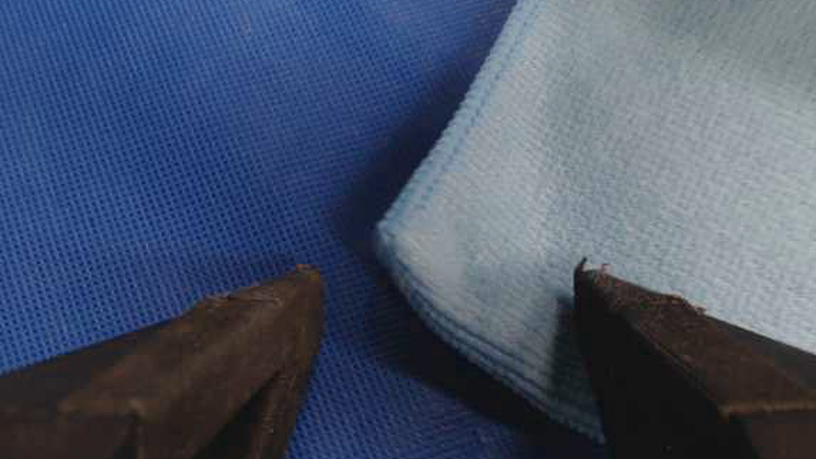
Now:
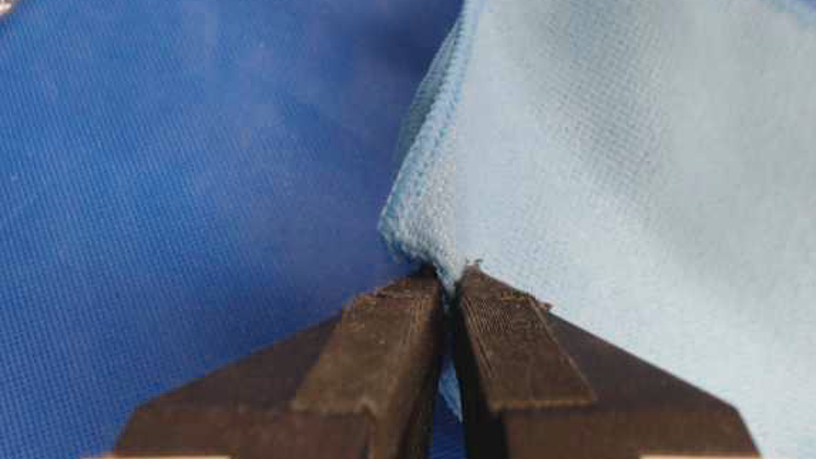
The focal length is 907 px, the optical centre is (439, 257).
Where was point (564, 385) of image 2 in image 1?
on the gripper
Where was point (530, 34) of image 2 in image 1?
out of view
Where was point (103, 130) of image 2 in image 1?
[69, 7]
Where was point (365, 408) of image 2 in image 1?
on the gripper
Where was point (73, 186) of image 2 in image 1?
[32, 79]
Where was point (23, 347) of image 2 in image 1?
out of view
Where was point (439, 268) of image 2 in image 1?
moved
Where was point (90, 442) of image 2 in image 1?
hidden
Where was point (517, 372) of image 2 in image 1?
on the gripper
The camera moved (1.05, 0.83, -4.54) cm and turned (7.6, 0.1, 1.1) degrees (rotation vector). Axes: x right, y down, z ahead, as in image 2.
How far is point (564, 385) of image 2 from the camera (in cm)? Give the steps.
Match in image 1: it moves with the camera, so can't triangulate
Depth by eye: about 9.9 cm
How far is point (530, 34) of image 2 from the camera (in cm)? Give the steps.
Match in image 1: out of view, so can't triangulate
Depth by eye: about 22.9 cm
